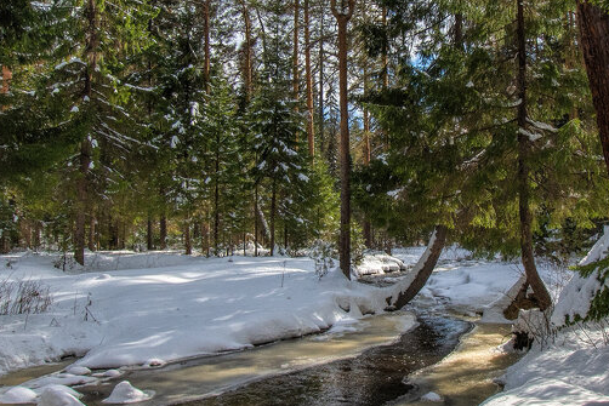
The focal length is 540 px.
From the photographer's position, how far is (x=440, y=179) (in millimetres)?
10366

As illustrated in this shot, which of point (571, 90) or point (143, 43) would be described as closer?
point (571, 90)

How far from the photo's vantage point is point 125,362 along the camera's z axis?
8355mm

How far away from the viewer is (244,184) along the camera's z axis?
24271mm

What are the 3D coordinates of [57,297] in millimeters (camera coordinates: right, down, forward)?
(-4612, 1736, 11053)

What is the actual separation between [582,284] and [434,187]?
6.71m

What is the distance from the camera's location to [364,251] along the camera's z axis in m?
23.3

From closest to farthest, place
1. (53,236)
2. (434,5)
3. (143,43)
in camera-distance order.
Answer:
1. (434,5)
2. (143,43)
3. (53,236)

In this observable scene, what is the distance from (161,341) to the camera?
30.0 ft

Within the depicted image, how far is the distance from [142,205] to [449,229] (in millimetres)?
11434

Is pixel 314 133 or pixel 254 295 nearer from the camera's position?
pixel 254 295

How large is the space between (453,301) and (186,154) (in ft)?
41.2

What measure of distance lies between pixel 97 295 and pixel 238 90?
1946 centimetres

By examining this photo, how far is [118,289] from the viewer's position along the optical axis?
38.5ft

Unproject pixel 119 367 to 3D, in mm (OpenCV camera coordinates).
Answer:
(-2565, 2307, 8249)

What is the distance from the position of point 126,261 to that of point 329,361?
1256cm

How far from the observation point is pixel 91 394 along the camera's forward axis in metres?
7.03

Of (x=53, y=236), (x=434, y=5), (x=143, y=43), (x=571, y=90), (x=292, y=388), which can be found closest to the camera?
(x=292, y=388)

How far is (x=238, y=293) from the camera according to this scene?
11998 millimetres

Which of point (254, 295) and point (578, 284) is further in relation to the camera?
point (254, 295)

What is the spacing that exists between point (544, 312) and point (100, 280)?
363 inches

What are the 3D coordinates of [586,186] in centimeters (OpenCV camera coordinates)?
(506, -32, 906)

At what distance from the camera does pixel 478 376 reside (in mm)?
7336
